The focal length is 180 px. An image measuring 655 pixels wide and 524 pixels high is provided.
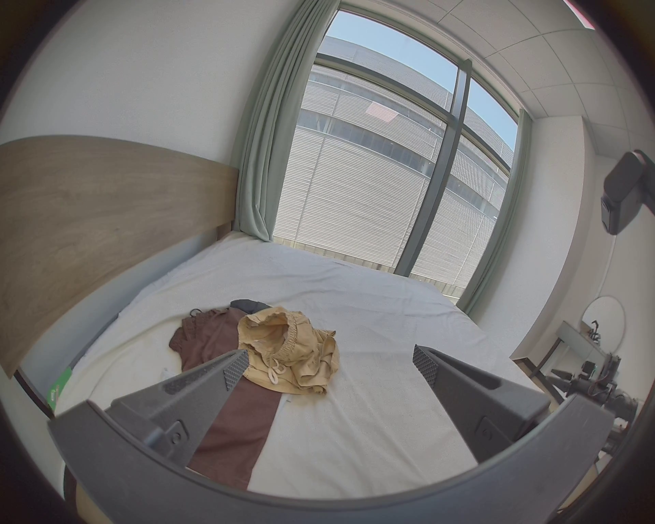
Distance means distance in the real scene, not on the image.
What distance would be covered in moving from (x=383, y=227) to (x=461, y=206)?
891mm

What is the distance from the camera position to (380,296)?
1.044 m

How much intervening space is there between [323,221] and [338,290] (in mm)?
722

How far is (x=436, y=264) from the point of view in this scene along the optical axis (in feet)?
5.515

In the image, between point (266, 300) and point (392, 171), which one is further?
point (392, 171)

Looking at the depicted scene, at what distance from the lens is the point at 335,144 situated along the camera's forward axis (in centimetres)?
126.0

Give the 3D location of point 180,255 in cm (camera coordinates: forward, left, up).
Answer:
(70.3, 70.9, 3.5)

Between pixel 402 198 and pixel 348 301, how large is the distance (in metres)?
1.169

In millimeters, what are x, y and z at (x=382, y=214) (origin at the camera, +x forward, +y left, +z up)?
(1536, -499, 432)

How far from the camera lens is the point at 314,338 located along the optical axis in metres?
0.455

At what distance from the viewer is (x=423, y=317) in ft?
3.090

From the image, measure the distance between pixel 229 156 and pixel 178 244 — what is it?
0.749m

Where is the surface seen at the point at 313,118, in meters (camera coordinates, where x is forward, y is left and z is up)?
(1.160, 0.108, 1.136)

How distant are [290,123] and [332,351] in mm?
1370

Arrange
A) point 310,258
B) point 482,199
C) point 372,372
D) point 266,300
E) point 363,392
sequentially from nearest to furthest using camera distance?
1. point 363,392
2. point 372,372
3. point 266,300
4. point 310,258
5. point 482,199

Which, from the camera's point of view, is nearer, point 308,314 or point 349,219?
point 308,314

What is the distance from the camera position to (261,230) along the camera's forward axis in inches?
50.04

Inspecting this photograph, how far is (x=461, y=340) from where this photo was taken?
2.650 ft

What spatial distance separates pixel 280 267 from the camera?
989 mm

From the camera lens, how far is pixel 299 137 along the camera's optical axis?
1199 mm

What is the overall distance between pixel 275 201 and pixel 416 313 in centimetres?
122.2

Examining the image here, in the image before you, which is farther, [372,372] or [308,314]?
[308,314]

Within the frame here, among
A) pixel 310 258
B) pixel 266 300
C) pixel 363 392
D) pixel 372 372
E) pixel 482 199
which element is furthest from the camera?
pixel 482 199
